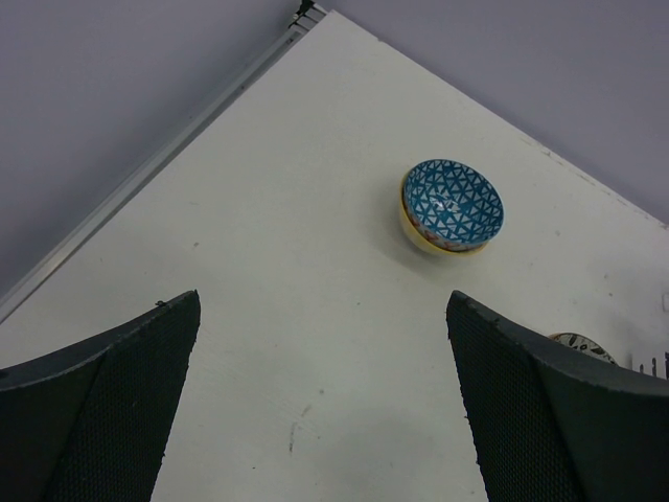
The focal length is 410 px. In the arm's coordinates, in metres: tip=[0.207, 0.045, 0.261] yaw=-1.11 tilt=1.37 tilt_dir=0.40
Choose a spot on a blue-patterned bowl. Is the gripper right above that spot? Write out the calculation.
Blue-patterned bowl: at (452, 204)
Going straight down, the gripper lands at: (246, 417)
Gap right in the image ≈ 0.219 m
Gap up in the image ≈ 0.250 m
Image right, in the arm's axes = (cos(yaw), sin(yaw)) = (cos(-1.11), sin(-1.11)) = (0.445, -0.896)
Image up, in the arm's axes = (-sin(yaw), cos(yaw)) = (0.896, 0.445)
Move = gap right · image right + gap up · image up = 0.219 · (0.445, -0.896) + 0.250 · (0.896, 0.445) = (0.321, -0.085) m
New position = tip + move = (0.207, 0.045) + (0.321, -0.085) = (0.528, -0.040) m
Distance to move = √(0.321² + (-0.085)²) = 0.332 m
Lined up (within 0.02 m)? 0.332 ≥ 0.02, so no
